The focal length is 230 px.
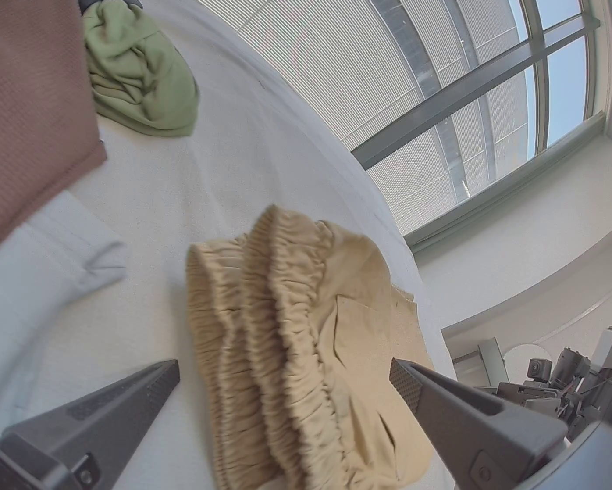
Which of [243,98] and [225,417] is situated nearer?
[225,417]

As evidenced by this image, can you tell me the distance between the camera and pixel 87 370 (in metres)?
0.049

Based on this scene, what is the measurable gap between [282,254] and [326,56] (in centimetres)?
128.4

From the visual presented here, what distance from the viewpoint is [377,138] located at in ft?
4.507

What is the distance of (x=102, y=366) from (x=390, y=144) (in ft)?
5.084

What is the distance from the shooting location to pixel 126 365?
6.1cm

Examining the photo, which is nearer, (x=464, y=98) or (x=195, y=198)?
(x=195, y=198)

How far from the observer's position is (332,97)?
1140 millimetres

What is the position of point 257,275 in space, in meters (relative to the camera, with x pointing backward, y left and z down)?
(-0.080, 0.017, 0.011)

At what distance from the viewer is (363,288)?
0.615 feet

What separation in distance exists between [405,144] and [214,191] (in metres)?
1.533

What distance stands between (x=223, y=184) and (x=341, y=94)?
128.5cm

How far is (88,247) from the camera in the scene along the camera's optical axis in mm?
59

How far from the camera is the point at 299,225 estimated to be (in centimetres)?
9.0

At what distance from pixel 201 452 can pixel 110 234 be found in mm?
97

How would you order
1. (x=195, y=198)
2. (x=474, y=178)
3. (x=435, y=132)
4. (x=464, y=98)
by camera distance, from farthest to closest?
(x=474, y=178)
(x=435, y=132)
(x=464, y=98)
(x=195, y=198)

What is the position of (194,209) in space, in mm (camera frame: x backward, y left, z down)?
(-125, 66, -22)

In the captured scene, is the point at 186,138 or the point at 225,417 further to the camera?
the point at 186,138

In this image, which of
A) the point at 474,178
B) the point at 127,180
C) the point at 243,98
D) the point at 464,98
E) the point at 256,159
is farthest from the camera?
the point at 474,178

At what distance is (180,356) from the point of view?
0.263 ft

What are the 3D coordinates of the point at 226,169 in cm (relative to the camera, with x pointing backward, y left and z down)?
(-17.1, 6.3, -6.2)

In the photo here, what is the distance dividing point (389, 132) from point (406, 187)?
19.51 inches

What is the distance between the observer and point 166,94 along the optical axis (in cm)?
11.5
